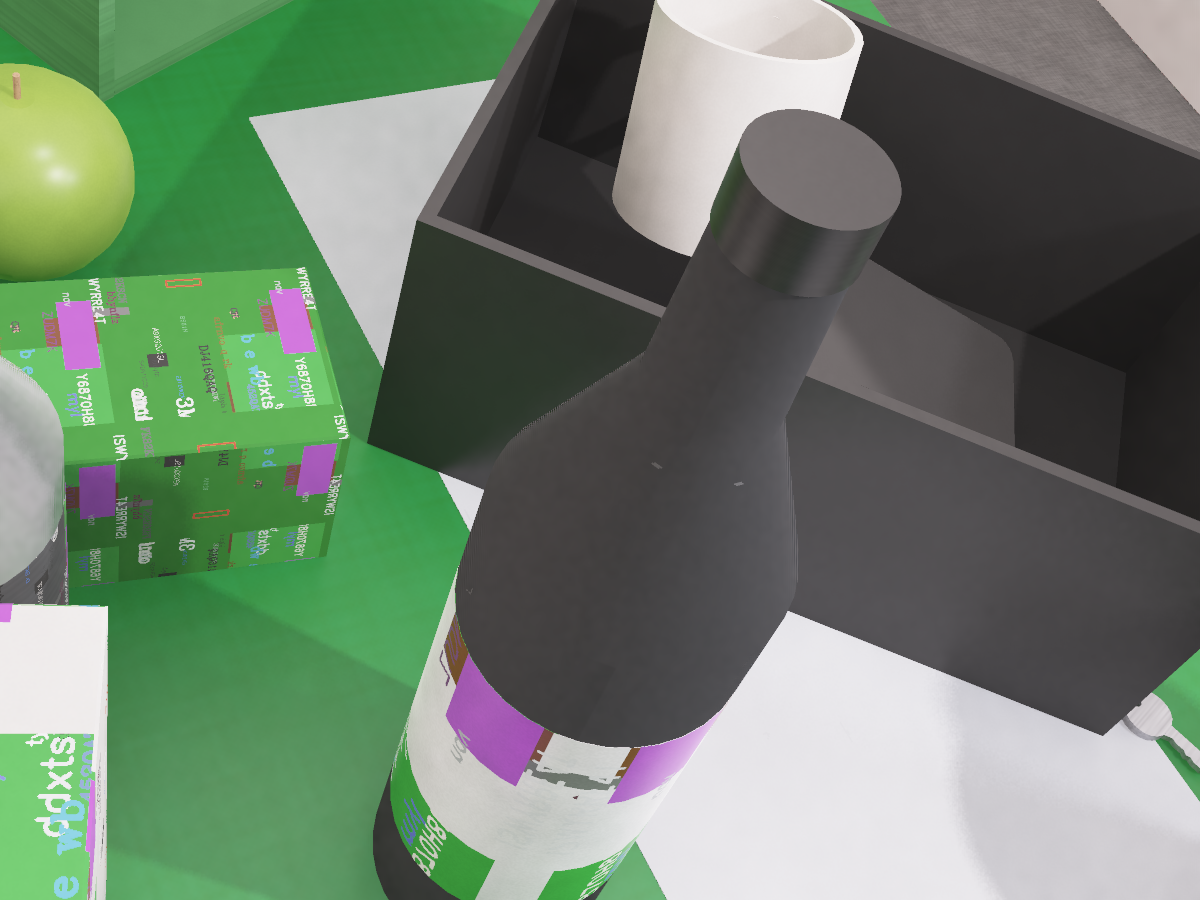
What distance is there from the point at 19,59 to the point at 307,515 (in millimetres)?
274

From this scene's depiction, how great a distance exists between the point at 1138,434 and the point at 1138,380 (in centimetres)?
3.7

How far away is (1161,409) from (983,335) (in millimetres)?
79

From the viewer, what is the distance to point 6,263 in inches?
21.88

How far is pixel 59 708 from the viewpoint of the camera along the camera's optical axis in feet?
1.052

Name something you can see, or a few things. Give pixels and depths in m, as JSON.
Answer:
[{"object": "mug", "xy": [720, 99], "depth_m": 0.522}]

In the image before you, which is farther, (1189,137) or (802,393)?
(1189,137)

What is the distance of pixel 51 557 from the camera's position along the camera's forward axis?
1.335ft

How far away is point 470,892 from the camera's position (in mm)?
443

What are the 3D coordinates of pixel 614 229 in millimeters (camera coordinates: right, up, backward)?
(6, 97, -684)

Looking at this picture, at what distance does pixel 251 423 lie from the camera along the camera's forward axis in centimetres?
49.0

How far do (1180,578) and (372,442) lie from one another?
29.0cm

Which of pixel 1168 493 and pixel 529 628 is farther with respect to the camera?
pixel 1168 493

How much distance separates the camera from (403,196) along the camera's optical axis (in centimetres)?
66.8

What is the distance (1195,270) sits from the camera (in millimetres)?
661

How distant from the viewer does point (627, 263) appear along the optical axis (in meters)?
0.674

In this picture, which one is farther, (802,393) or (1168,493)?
(1168,493)

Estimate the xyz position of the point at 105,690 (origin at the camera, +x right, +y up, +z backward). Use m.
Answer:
(-0.112, -0.055, -0.353)
